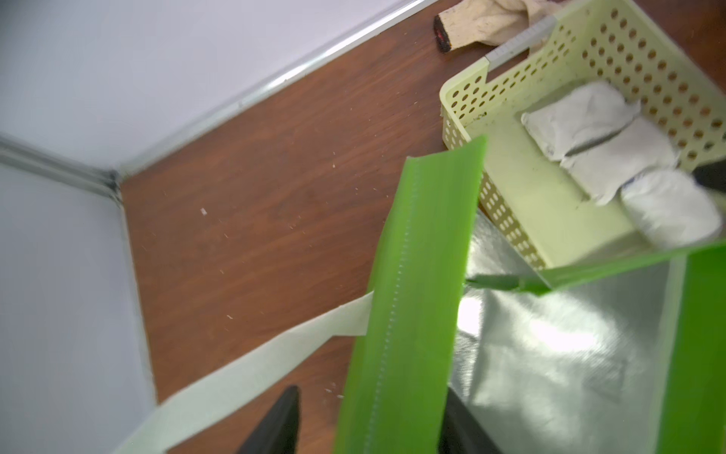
what is distance between the spot at pixel (209, 22) and the spot at pixel (149, 365)
(in centimetres)
50 centimeters.
Tell me if the spot at pixel (209, 22) is beyond 10 centimeters from the camera.
Yes.
Which is the closer of the two, the spot at pixel (239, 324) or the spot at pixel (574, 246)?
The spot at pixel (574, 246).
